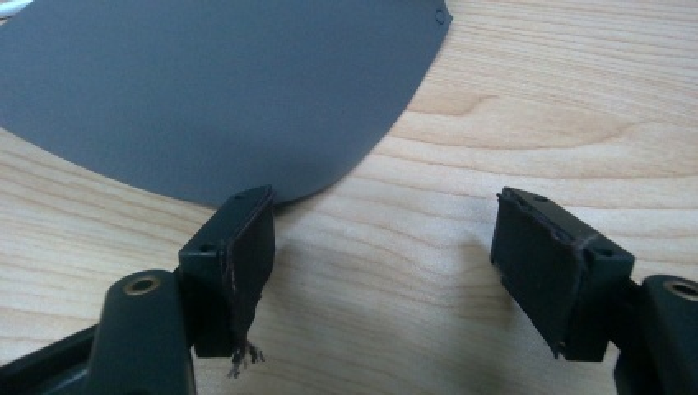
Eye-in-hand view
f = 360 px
Q1. How far is the surface at (343, 127) from where the picture was taken?
1. 24.9 centimeters
2. 13.4 centimeters
A1. 2

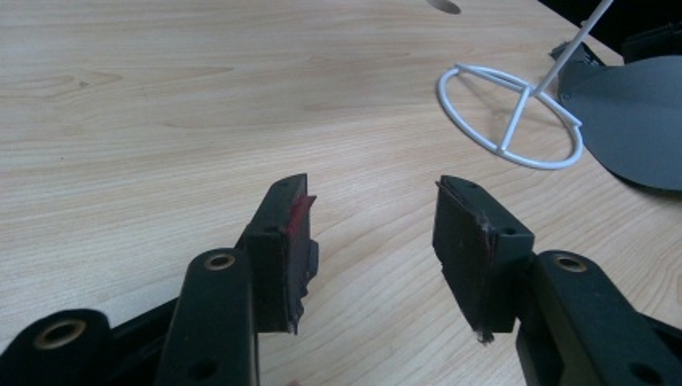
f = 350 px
Q2. How far is the grey cap @ (642, 121) from where the picture was taken?
1. 31.3 centimeters
2. 15.8 centimeters
3. 8.0 centimeters
4. 4.1 centimeters
A2. 1

